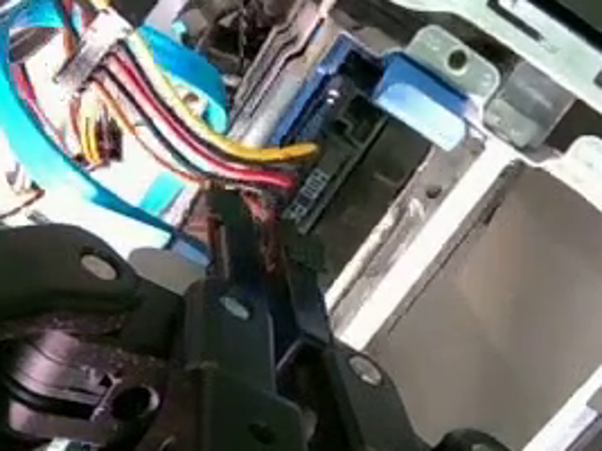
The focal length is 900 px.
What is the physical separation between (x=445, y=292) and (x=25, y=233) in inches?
9.16

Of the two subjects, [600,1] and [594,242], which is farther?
[594,242]

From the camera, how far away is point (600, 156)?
17.2 centimetres

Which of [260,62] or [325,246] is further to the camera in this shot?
[260,62]

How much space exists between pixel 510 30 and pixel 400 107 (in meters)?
0.022

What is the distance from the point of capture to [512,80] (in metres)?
0.171

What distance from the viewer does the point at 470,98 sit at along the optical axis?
169mm

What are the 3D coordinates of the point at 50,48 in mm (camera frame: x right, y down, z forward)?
(-75, -53, 265)

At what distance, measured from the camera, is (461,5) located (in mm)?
152

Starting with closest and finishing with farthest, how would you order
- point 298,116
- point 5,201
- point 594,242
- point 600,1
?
1. point 600,1
2. point 298,116
3. point 594,242
4. point 5,201

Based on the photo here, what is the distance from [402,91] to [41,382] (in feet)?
0.285

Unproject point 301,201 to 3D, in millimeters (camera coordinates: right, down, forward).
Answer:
(0, -4, 166)

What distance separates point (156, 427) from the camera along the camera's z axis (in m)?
0.099

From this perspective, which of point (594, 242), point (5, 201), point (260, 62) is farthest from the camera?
point (5, 201)

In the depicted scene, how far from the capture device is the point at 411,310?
34.1 cm

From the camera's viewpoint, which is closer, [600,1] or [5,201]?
[600,1]

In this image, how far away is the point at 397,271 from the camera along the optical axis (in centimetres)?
18.1

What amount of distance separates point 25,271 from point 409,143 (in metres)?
0.094

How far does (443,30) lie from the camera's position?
16.3 cm

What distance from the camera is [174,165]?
6.65 inches

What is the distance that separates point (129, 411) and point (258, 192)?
2.64 inches

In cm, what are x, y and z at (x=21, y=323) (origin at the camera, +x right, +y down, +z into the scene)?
(-3.1, 1.1, 9.6)

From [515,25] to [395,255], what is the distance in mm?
50
